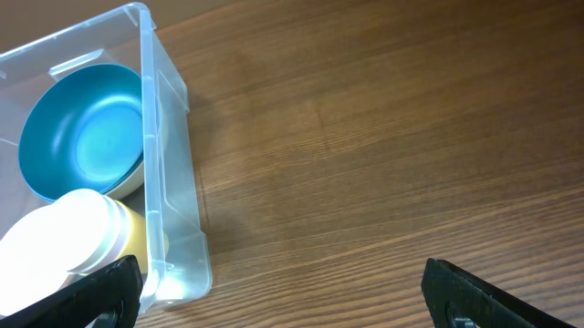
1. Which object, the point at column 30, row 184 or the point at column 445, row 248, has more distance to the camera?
The point at column 30, row 184.
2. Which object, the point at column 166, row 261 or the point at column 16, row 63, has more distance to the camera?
The point at column 16, row 63.
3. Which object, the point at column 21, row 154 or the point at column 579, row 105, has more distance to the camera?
The point at column 21, row 154.
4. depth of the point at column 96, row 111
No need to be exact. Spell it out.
Forty-five centimetres.
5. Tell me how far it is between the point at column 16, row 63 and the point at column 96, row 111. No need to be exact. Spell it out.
Eleven centimetres.
